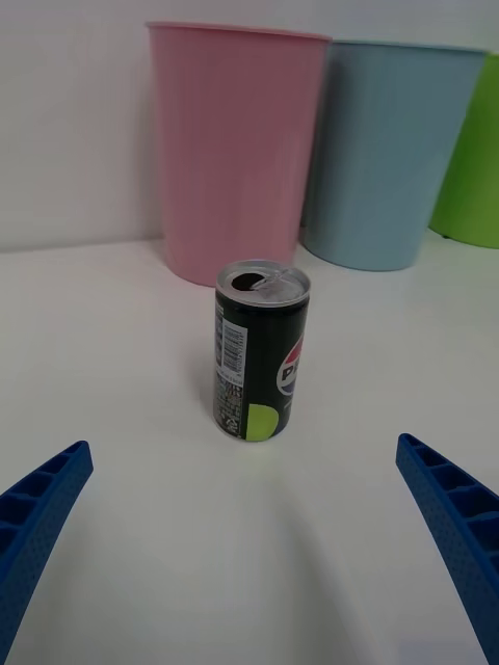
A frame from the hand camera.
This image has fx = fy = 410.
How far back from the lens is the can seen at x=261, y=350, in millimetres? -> 219 mm.
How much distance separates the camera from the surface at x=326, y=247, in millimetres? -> 493 mm.
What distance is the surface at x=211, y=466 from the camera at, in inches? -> 9.6 in.
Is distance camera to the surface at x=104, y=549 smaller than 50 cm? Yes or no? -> Yes.
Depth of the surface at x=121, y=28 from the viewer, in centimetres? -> 40.0 cm.
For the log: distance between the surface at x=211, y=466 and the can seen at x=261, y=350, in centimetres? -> 7.9 cm.
